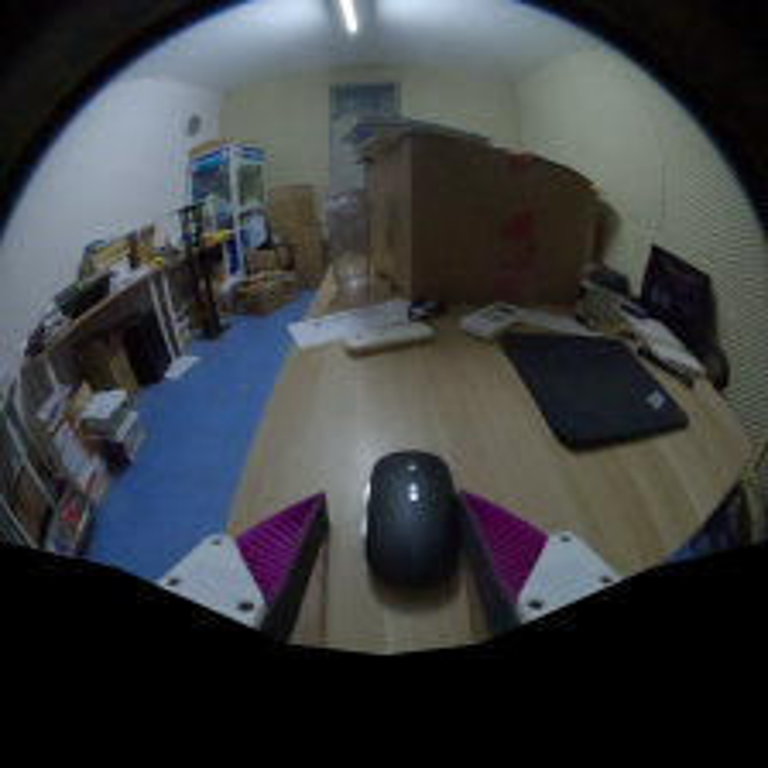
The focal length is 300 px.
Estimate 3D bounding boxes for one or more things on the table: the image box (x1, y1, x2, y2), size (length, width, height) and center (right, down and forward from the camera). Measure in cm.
1. black computer mouse: [363, 453, 459, 586]; [7.4, 5.1, 4.3]; [1.5, 8.3, 16.3] cm

